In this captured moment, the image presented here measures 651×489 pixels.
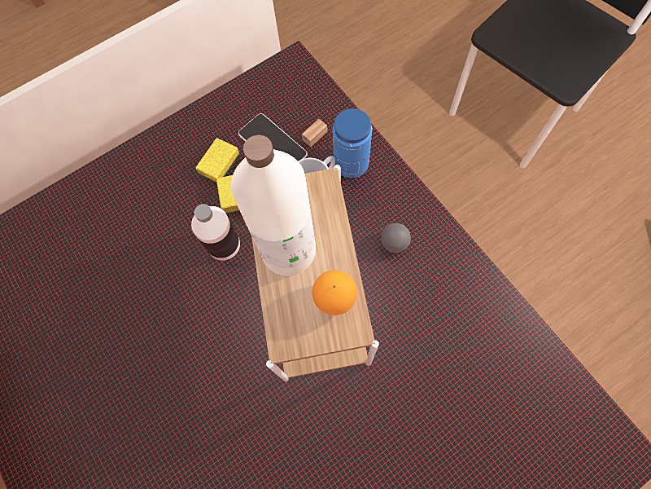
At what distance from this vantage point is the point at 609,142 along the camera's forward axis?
2.165 metres

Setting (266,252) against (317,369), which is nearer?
(266,252)

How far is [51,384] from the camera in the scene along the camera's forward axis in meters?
0.974

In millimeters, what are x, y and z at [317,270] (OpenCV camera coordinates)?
(-12, 40, 801)

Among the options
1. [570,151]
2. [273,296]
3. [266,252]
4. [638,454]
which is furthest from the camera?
[570,151]

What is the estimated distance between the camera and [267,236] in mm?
642

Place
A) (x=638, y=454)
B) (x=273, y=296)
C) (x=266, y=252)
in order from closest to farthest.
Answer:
(x=266, y=252), (x=273, y=296), (x=638, y=454)

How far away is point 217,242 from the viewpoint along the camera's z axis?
0.956 m

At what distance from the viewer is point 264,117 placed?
1155mm

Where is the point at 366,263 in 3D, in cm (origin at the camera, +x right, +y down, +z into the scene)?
(8.4, 3.9, 103.6)

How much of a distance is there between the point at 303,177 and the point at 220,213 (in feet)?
1.271

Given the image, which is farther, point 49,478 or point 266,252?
point 49,478

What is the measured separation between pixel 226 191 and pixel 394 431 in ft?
1.895

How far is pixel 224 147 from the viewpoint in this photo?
1.108 metres

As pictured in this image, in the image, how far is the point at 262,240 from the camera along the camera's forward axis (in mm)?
664

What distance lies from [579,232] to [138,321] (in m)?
1.732

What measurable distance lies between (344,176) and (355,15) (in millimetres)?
1655

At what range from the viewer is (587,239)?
2.019 m

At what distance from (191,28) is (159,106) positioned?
23.2cm

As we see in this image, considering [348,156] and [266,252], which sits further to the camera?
[348,156]

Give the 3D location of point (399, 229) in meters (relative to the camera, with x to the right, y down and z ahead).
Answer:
(0.144, -0.030, 0.997)

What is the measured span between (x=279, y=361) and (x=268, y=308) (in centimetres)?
8.2

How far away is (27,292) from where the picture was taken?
3.408 ft
